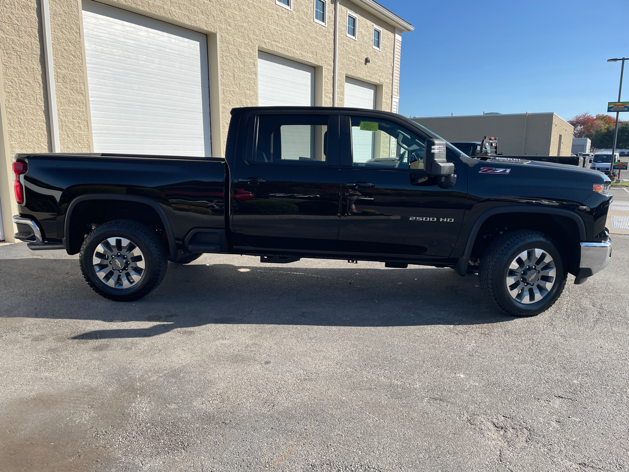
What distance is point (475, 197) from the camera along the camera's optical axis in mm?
4461

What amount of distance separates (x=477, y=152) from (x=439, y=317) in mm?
9267

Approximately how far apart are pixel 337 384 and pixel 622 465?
5.59ft

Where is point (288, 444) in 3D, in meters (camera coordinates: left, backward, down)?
(0.15, -2.60, 1.18)

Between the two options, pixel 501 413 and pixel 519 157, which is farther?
pixel 519 157

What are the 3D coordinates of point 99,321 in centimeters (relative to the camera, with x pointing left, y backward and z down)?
(209, -444, 83)

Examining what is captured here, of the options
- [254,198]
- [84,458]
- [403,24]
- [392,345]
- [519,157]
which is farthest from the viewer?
[403,24]

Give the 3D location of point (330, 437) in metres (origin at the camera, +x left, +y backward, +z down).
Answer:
(-0.09, -2.66, 1.17)

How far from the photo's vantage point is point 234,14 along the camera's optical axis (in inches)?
460

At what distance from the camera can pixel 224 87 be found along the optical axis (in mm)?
11617

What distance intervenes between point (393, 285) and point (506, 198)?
187cm

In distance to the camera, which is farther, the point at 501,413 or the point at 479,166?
the point at 479,166

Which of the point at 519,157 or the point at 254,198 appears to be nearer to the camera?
the point at 254,198

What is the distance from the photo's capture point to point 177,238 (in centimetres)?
486

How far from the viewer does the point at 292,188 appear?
4.62m

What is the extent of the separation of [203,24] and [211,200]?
7968 millimetres

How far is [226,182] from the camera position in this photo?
4719mm

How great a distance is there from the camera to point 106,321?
4422 mm

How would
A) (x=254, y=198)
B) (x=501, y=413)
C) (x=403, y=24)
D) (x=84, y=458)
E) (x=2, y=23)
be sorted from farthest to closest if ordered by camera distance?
1. (x=403, y=24)
2. (x=2, y=23)
3. (x=254, y=198)
4. (x=501, y=413)
5. (x=84, y=458)

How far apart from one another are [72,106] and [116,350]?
6398 mm

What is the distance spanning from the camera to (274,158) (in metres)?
4.76

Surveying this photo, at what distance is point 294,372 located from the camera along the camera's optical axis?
3.46m

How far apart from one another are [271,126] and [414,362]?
109 inches
